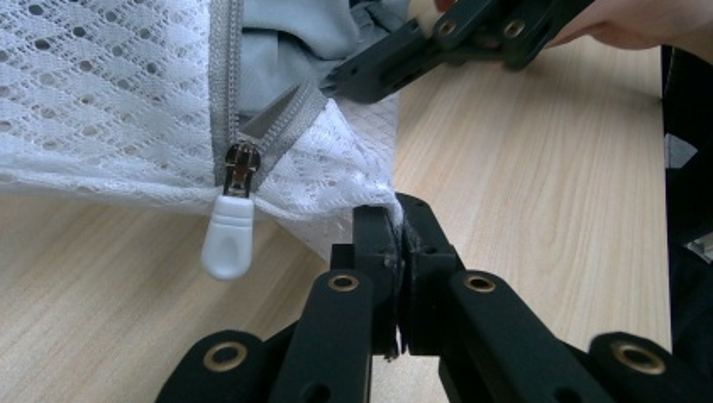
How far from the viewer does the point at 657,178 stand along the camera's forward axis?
223mm

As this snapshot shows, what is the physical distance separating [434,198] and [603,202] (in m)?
0.105

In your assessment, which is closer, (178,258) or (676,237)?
(178,258)

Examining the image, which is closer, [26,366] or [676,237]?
[26,366]

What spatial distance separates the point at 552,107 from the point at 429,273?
0.638 ft

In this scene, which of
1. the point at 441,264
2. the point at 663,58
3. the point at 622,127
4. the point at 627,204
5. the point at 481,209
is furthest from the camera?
the point at 663,58

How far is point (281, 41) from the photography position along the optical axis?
16.5cm

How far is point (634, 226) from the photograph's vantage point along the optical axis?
0.194 m

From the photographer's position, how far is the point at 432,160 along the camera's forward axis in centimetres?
16.9

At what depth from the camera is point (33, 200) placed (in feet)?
0.359

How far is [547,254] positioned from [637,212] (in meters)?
0.079

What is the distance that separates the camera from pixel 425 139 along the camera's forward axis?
0.174 m

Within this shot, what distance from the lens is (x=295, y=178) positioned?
88mm

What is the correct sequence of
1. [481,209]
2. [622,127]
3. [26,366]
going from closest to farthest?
[26,366] → [481,209] → [622,127]

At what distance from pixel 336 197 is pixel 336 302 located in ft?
0.118

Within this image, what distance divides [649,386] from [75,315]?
0.416 ft

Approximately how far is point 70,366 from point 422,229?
97 mm

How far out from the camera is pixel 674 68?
29.1 centimetres

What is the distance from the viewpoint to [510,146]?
19.1 centimetres

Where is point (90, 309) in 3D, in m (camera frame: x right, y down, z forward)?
(-0.074, 0.030, 0.102)

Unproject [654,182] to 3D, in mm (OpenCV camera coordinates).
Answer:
(179, -12, 219)

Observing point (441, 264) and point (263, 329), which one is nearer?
point (441, 264)

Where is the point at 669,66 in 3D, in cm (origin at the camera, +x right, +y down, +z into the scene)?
(25.7, -11.0, 30.0)
